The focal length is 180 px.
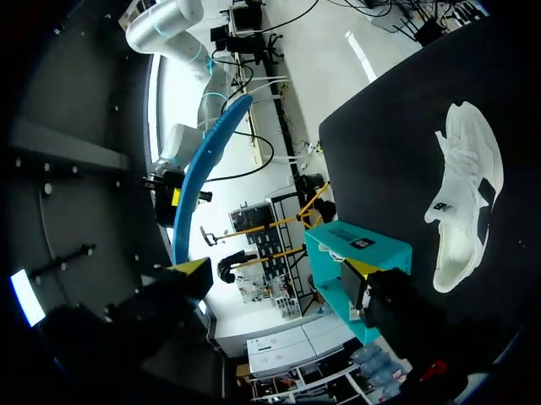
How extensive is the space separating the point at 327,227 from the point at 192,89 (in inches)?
142.17

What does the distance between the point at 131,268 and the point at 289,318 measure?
3.073 m

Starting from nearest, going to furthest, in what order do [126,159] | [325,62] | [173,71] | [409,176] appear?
[409,176] → [325,62] → [126,159] → [173,71]

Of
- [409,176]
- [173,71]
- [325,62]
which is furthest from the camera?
[173,71]

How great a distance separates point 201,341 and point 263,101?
5.120 m

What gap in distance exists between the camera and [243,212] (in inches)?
107.19

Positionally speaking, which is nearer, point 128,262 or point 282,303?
point 128,262

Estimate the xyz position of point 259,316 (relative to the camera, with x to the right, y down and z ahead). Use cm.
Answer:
(-30.5, 243.5, 306.0)

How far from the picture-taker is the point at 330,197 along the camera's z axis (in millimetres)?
2339

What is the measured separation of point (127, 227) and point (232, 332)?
2.839m

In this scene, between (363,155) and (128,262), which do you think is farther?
(128,262)

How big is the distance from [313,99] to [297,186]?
1.557 metres

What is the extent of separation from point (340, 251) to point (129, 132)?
12.689ft

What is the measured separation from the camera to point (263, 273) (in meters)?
3.218

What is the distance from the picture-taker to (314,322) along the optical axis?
269.0cm

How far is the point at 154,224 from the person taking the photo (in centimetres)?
266.6

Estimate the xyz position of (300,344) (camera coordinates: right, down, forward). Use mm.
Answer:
(428, 2438, 2193)

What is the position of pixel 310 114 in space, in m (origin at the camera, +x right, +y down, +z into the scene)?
(0.490, -1.150, 2.208)

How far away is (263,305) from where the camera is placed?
3.286 metres

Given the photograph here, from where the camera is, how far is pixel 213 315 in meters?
3.126

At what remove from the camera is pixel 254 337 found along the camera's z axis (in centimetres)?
263.5

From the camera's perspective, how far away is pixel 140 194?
8.434ft

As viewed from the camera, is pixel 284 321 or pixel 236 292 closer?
pixel 284 321
